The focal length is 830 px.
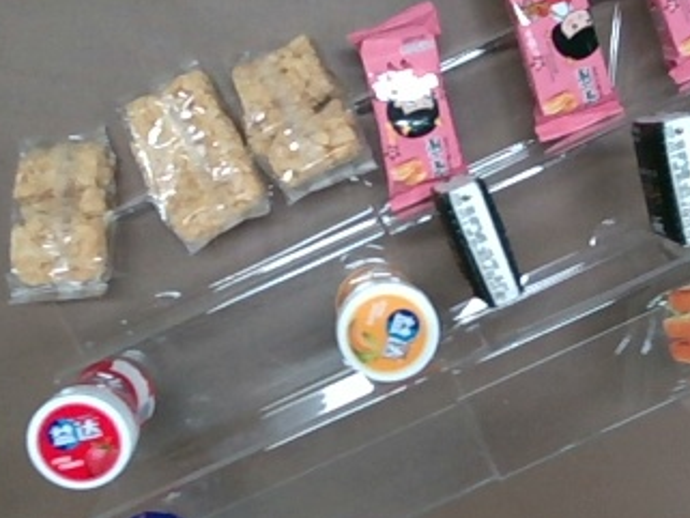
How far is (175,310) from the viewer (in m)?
0.611

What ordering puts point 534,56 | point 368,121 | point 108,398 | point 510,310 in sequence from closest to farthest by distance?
point 108,398
point 534,56
point 368,121
point 510,310

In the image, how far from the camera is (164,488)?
62.1 centimetres

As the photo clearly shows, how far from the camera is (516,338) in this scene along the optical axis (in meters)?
0.619

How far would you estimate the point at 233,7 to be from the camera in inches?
23.17

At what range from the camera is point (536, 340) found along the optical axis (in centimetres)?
62.1

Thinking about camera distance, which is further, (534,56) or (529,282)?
(529,282)

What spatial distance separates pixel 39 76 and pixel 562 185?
0.379 meters

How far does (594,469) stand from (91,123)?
45.8 centimetres

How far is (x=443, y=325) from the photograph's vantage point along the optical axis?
0.615 m

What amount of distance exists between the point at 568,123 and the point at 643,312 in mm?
169

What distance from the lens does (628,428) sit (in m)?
0.633

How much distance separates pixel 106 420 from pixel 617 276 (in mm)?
382

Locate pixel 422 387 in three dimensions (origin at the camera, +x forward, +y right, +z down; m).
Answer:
(0.624, 0.059, 0.099)

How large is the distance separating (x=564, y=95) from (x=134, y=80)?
294 millimetres

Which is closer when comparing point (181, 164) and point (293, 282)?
point (181, 164)

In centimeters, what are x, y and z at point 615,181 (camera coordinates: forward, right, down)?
(60.8, 20.1, -5.7)

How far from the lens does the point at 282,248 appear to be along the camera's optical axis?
1.995 feet

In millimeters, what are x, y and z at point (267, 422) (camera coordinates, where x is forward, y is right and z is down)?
(624, -58, 124)

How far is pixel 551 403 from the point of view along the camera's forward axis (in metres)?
0.627

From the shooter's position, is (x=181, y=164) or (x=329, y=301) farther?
(x=329, y=301)

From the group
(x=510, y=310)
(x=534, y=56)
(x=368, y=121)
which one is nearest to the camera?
(x=534, y=56)

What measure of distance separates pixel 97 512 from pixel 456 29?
447mm
